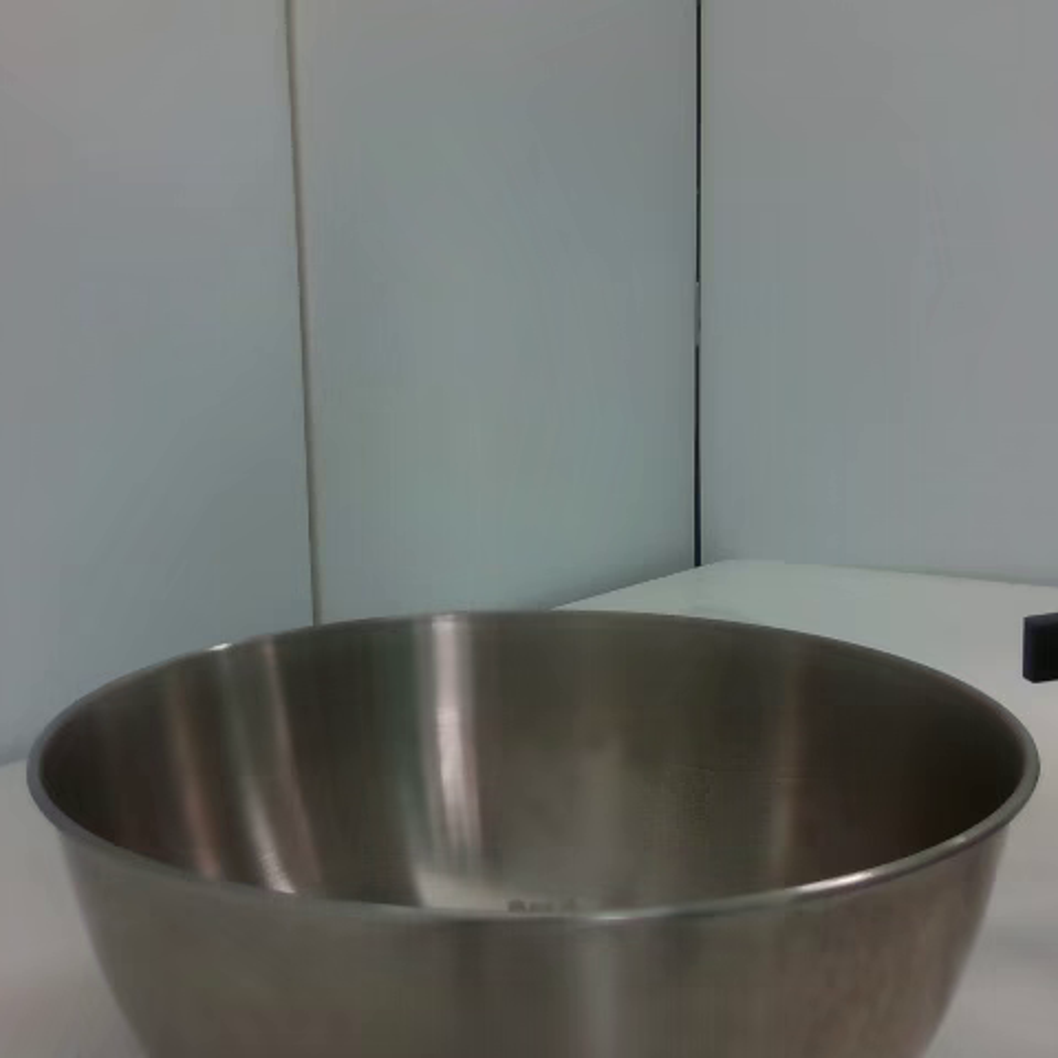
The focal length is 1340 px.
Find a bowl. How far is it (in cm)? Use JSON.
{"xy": [538, 838], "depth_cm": 39.1}
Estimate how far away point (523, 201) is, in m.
0.793
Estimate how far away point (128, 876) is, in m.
0.238
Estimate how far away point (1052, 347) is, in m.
0.775
